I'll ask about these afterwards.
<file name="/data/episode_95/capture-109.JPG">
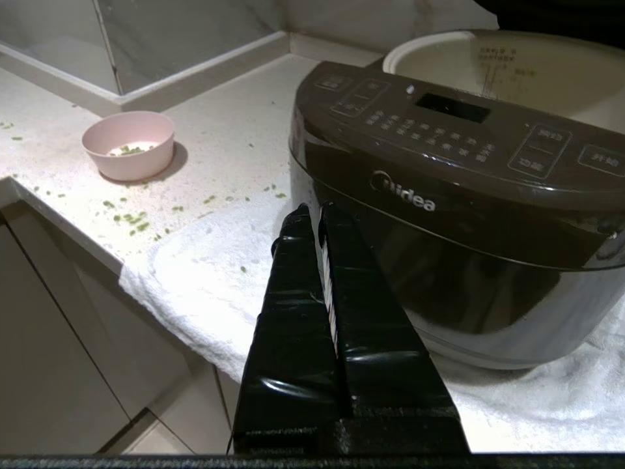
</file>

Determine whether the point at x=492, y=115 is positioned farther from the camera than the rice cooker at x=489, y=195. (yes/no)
Yes.
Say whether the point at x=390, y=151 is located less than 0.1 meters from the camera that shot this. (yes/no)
No.
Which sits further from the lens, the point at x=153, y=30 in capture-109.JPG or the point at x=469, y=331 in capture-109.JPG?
The point at x=153, y=30 in capture-109.JPG.
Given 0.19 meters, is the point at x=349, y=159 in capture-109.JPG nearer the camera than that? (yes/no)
No.
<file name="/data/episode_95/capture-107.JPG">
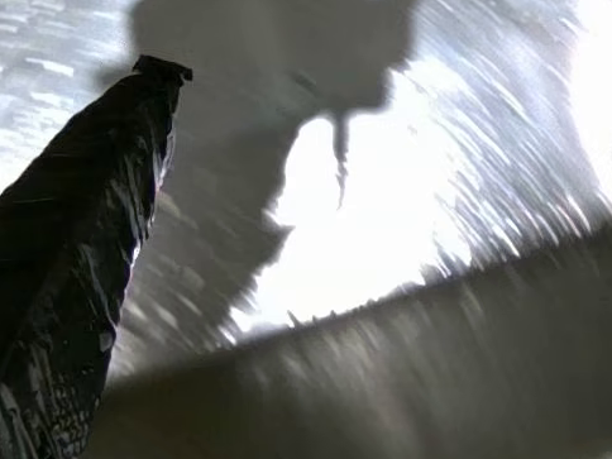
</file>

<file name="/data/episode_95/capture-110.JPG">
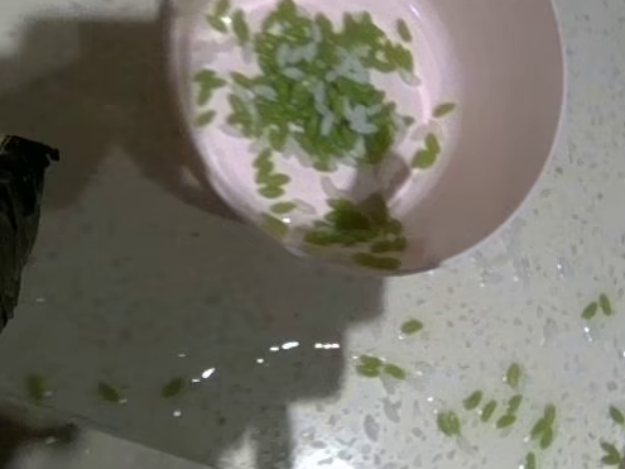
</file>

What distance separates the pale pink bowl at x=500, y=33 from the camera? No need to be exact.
Approximately 0.33 meters.
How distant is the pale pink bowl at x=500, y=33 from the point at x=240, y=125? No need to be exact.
Approximately 0.11 meters.
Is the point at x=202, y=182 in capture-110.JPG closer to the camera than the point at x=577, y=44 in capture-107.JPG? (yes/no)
Yes.
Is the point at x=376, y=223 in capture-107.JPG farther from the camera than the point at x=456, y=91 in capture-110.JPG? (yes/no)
Yes.
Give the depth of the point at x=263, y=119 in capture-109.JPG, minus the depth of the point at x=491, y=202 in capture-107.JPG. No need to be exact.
0.17 meters.
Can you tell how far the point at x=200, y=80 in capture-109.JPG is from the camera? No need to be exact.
Approximately 0.70 meters.
